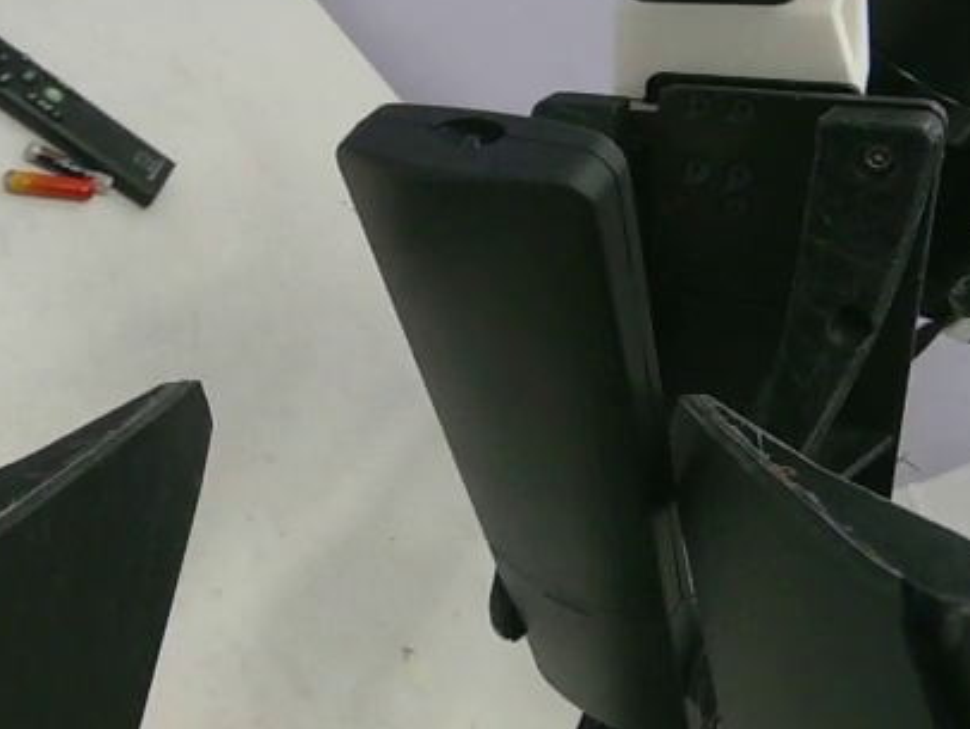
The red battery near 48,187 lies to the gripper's left.
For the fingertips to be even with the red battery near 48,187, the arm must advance 25 cm.
